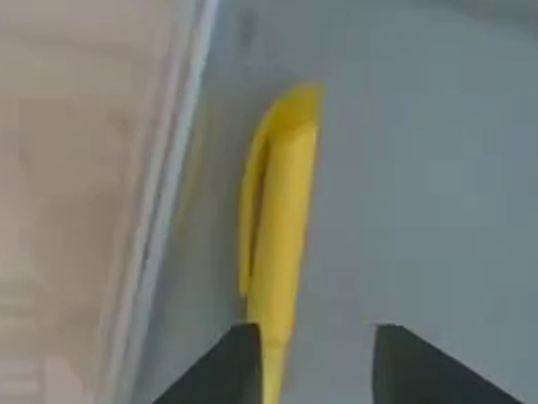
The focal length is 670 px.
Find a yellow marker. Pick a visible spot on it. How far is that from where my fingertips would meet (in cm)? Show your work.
Where the fingertips would meet: pixel (323, 355), depth ≈ 10.9 cm
Yellow marker: pixel (279, 203), depth ≈ 15.6 cm
Ahead = object depth - fingertip depth = 15.6 - 10.9 = 4.7 cm
Right of the fingertips ≈ -0.6 cm
Down from the fingertips ≈ -2.7 cm
Straight-line distance = sqrt(ahead^2 + right^2 + down^2) = sqrt(4.7^2 + (-0.6)^2 + (-2.7)^2) = 5.5 cm
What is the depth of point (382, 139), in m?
0.176
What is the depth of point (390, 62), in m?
0.176
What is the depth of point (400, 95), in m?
0.177
